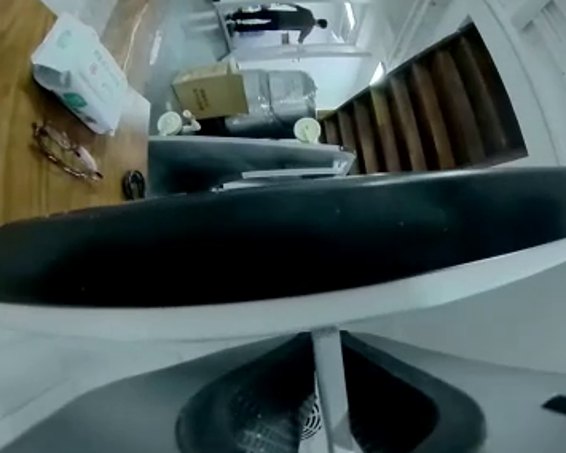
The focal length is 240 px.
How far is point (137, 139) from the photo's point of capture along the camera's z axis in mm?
511

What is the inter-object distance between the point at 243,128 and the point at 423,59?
1.937 metres

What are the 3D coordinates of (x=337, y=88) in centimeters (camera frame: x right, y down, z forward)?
(101.1, -273.0, 425.7)

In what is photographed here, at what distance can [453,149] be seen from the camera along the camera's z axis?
183.2cm

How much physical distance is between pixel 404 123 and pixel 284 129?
1222 millimetres

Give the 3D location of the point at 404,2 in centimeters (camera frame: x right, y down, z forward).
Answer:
(152.0, -303.4, 224.2)

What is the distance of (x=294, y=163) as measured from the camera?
3.752 ft

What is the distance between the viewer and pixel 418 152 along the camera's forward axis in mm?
2100

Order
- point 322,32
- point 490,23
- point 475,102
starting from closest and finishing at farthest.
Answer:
point 490,23 < point 475,102 < point 322,32

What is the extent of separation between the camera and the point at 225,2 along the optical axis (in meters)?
2.351

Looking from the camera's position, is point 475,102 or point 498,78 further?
point 475,102

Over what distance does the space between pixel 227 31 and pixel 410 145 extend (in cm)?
289.4

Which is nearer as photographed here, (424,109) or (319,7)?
(424,109)

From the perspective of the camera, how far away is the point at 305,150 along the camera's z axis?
1049 millimetres

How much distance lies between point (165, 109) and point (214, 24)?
2133mm

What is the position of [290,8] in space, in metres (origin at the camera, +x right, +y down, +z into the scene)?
(0.013, -2.877, 2.536)

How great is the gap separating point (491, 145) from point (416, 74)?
1.057m

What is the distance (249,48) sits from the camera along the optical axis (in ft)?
10.416

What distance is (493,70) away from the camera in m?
1.322

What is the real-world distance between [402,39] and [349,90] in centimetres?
198.2

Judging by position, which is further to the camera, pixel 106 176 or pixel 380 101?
pixel 380 101

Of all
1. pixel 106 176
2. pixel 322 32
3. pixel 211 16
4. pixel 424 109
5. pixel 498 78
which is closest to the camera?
pixel 106 176

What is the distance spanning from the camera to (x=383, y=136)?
2.373 m
